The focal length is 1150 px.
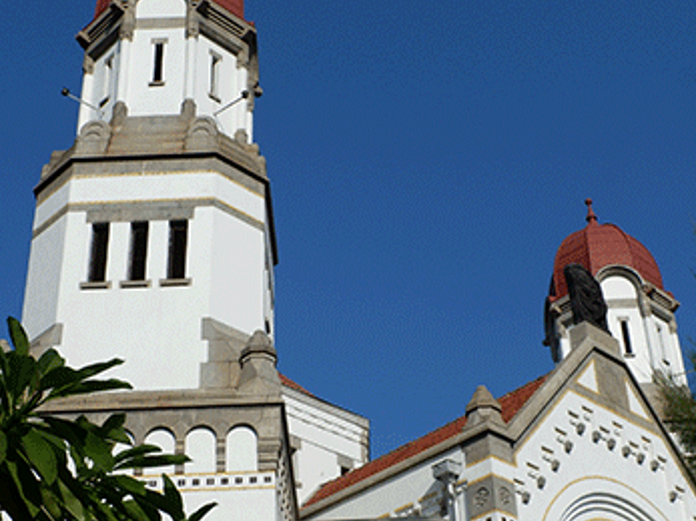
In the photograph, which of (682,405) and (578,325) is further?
(578,325)

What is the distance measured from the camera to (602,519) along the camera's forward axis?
2394cm

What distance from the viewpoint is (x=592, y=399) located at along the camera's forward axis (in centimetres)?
2526

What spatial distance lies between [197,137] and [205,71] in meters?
2.60

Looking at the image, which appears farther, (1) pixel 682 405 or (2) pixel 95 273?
(2) pixel 95 273

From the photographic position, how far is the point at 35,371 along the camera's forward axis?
7.20 m

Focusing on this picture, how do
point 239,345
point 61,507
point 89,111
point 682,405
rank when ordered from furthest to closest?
point 89,111 → point 239,345 → point 682,405 → point 61,507

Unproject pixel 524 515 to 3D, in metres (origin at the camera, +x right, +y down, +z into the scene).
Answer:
(3.40, 4.93, 21.77)

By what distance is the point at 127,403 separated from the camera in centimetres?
2035

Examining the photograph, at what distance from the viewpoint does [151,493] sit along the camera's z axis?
7990 mm

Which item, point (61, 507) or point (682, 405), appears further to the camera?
point (682, 405)

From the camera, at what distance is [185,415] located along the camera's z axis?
2021 cm

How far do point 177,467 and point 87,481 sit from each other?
1203 centimetres

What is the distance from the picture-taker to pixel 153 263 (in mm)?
22801

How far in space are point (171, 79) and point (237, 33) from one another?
2.44 m

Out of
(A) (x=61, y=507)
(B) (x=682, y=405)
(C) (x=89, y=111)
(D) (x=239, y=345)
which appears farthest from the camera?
(C) (x=89, y=111)

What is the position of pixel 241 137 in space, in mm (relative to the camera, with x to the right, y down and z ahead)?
(-2376, -2751, 25886)

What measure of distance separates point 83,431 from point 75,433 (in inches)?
2.1

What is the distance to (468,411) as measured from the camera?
22714 mm

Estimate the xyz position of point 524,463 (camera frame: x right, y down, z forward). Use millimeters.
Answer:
(3506, 4042, 22495)

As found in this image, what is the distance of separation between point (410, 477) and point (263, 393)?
553 cm

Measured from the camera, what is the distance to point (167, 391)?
818 inches

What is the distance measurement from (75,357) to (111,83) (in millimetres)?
7815
